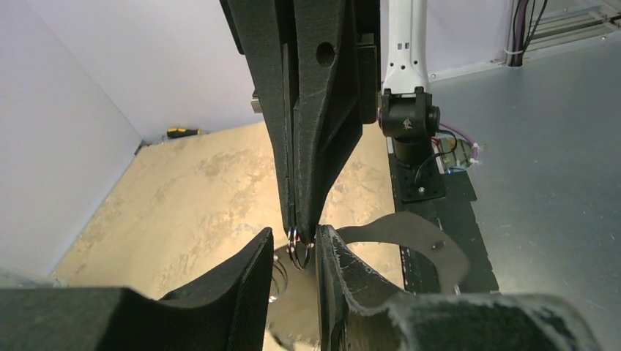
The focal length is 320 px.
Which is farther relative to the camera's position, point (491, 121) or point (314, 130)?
point (491, 121)

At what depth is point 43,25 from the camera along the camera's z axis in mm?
738

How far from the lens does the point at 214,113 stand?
897 millimetres

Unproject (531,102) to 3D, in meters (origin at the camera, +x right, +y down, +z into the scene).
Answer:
(0.414, -0.143, 0.597)

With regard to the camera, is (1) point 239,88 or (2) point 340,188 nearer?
(2) point 340,188

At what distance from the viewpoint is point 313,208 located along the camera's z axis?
143 millimetres

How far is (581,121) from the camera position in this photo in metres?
0.531

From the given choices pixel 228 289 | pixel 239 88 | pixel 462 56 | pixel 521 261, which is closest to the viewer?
pixel 228 289

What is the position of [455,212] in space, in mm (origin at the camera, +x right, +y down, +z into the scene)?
(215, 54, 478)

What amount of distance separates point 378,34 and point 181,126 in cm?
89.4

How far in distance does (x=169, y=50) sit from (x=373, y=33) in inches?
30.15

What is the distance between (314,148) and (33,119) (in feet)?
2.739

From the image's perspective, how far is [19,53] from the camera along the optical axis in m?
0.681

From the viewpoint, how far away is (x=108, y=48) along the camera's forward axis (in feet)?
2.563

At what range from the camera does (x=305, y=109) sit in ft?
0.443

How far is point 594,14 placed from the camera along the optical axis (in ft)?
2.396

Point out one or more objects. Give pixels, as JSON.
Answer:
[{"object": "keyring", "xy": [299, 250]}]

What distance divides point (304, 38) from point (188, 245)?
558mm
